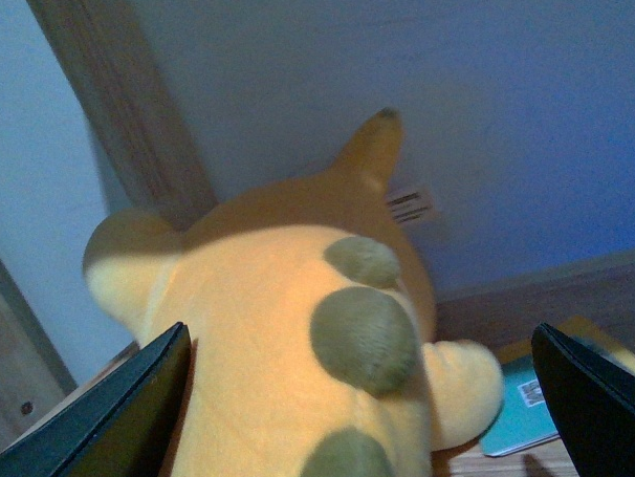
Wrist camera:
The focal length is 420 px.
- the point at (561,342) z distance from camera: 3.6 in
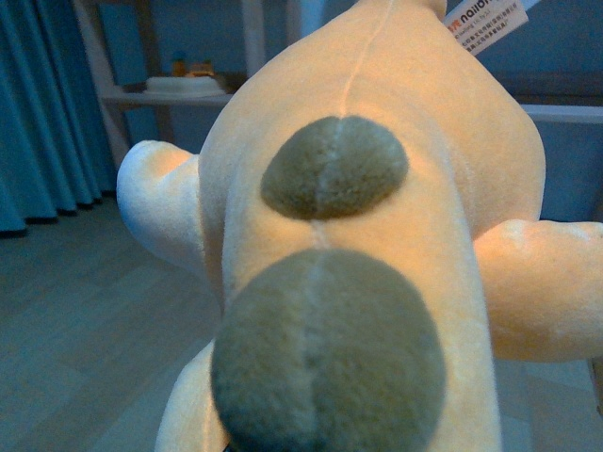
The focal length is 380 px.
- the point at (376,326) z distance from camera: 2.5 in
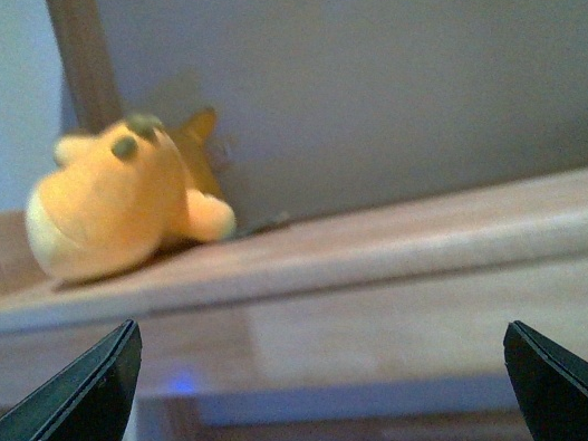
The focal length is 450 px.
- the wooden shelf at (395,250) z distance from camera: 9.0 in
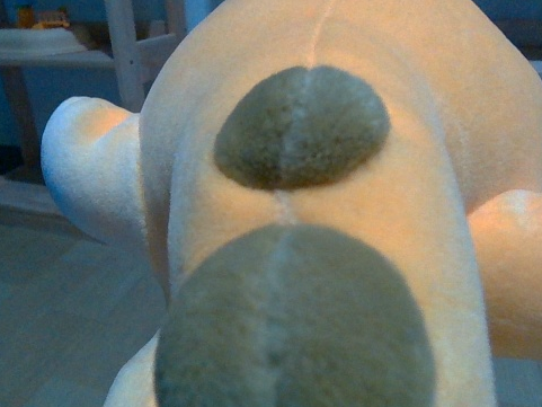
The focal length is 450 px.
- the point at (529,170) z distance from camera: 4.5 in
